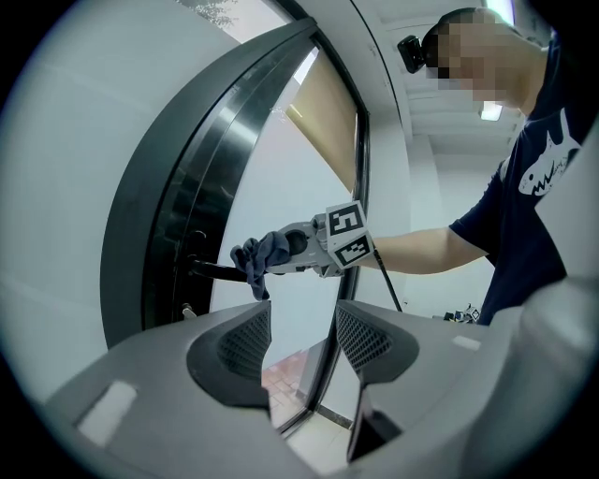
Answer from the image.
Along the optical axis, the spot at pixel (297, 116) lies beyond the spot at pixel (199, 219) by 17.1 cm.
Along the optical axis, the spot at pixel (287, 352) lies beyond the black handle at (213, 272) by 24.5 cm.
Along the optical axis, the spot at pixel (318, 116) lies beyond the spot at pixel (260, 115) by 18.3 cm.
